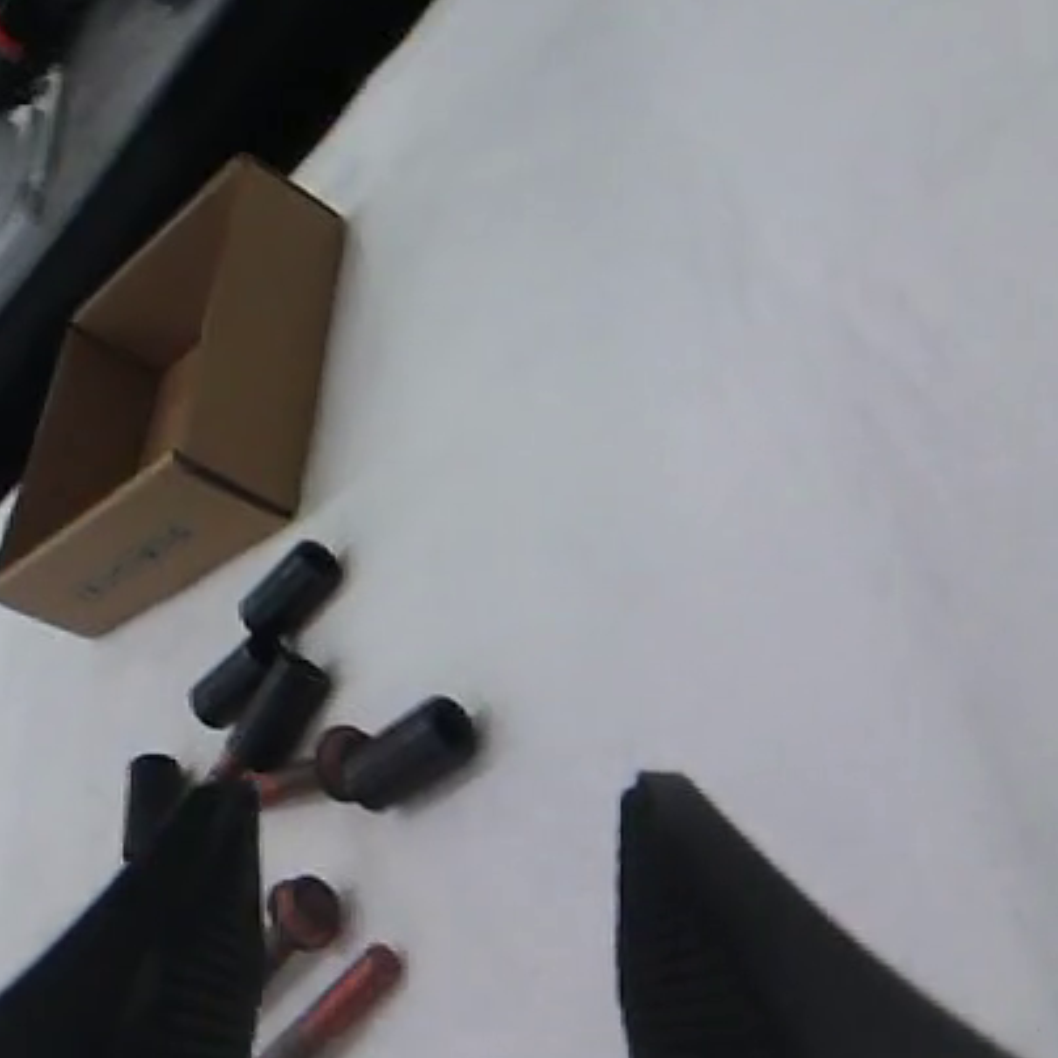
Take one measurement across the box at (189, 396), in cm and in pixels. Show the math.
Actual size: about 19.6 cm
Opposite edges: (117, 623), (262, 169)
Apparent size = sqrt((262 - 117)^2 + (623 - 169)^2) = 477 px
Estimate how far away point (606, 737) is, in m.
0.305
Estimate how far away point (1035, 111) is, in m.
0.284
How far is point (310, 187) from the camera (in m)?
0.611
